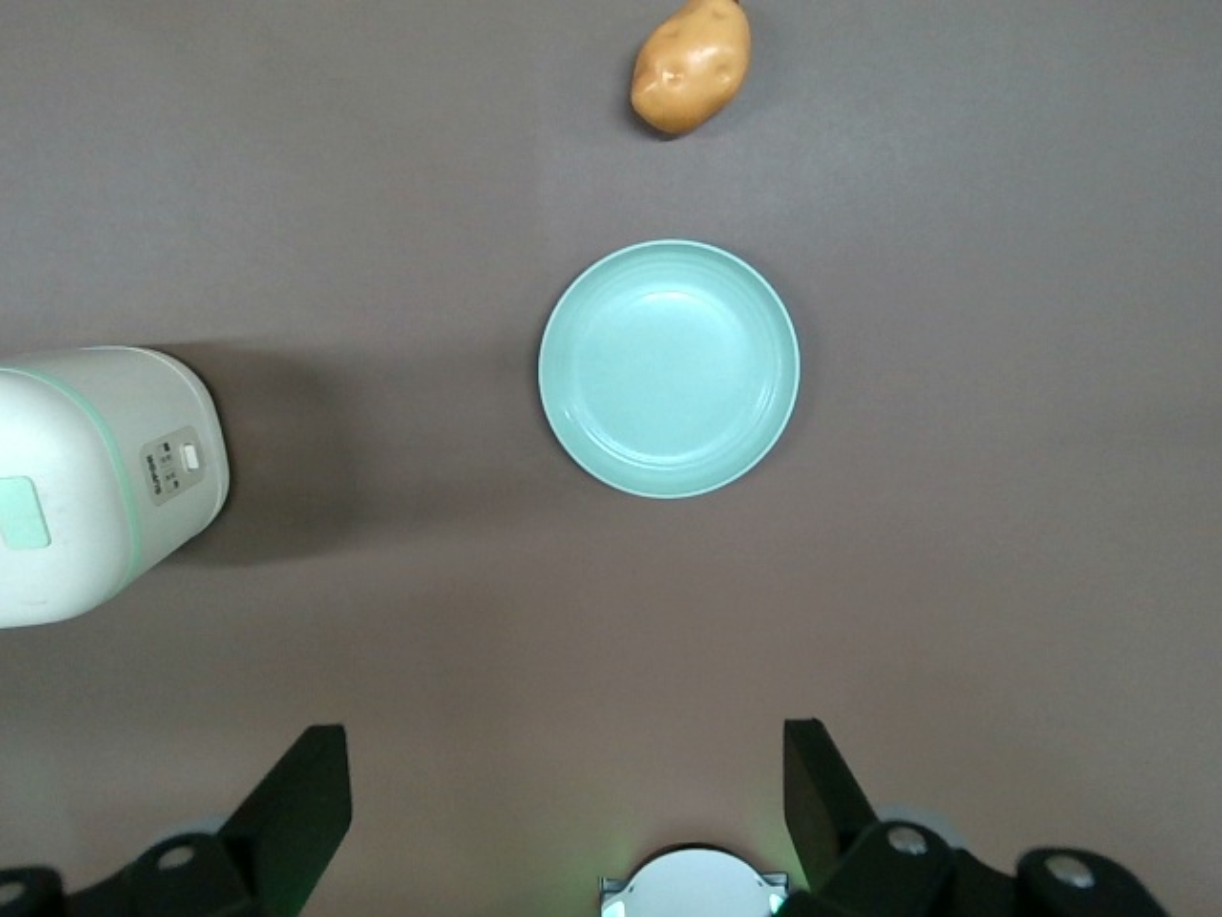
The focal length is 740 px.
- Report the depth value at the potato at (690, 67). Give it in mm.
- 480 millimetres
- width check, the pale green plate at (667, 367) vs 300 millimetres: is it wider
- no
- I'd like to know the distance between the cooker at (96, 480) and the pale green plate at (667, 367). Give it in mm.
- 387 millimetres
